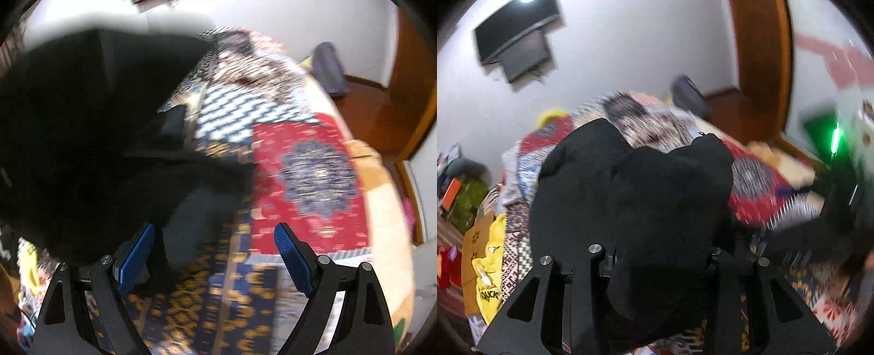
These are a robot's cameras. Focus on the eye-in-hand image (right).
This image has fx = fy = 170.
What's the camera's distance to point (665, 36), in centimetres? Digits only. 110.8
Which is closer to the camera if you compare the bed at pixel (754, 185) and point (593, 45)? bed at pixel (754, 185)
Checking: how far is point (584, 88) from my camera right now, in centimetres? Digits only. 112.9
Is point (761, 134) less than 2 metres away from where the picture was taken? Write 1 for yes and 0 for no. 1
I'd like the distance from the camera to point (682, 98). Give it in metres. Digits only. 1.351
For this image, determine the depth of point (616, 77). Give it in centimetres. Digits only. 120.0
